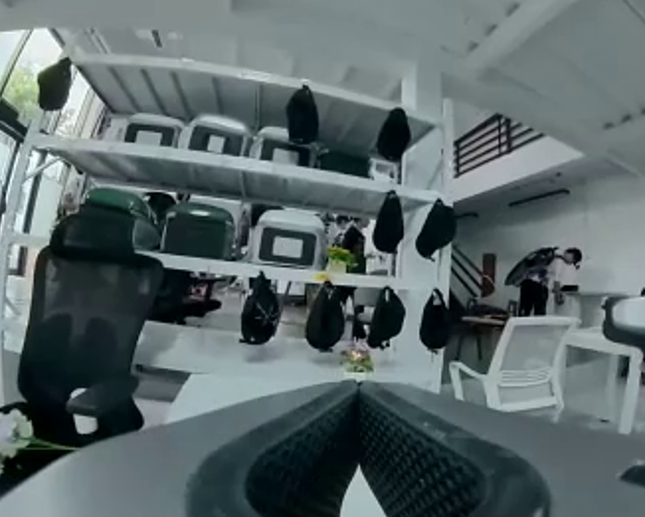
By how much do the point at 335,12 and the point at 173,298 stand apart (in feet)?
7.47

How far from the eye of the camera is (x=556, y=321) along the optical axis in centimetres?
118.3

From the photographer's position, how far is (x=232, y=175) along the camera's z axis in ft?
4.26

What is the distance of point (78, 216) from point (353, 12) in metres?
2.12

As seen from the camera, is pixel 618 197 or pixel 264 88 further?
pixel 618 197

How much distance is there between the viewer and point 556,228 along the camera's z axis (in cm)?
385.4

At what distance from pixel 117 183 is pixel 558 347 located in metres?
2.59

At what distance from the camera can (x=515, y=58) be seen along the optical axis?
1814 mm

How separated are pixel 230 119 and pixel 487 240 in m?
5.29

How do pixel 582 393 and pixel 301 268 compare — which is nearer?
pixel 301 268

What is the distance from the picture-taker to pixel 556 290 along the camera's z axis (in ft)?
11.66

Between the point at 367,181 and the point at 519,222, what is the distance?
459.8 cm

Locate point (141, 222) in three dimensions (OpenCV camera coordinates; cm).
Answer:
(-77.1, -14.4, 117.5)

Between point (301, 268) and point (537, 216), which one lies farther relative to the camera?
point (537, 216)

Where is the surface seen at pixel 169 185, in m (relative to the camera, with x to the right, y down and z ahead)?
(-0.887, -0.412, 1.607)

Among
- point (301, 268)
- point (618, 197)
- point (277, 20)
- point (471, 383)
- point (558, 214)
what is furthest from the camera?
point (558, 214)

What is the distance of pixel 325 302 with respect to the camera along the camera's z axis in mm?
1130

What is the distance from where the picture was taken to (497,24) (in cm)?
158.9

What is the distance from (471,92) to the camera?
212.1 centimetres

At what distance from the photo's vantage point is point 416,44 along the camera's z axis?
6.323 ft

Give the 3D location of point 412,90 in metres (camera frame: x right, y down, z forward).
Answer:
(0.633, -1.208, 1.892)

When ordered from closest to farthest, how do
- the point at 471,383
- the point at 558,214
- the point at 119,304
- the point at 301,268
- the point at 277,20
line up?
the point at 119,304 < the point at 301,268 < the point at 471,383 < the point at 277,20 < the point at 558,214

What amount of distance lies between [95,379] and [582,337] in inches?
86.50
